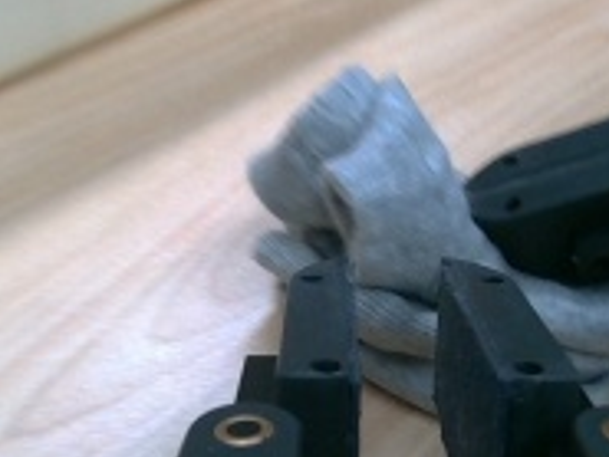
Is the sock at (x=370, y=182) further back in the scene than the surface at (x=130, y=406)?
no
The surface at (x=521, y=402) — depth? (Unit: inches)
around 2.5 in
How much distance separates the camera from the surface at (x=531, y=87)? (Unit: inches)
around 8.0 in
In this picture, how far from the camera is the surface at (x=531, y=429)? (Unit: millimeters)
around 65 mm
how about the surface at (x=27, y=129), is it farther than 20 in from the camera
no
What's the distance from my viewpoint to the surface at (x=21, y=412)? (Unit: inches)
around 5.1 in
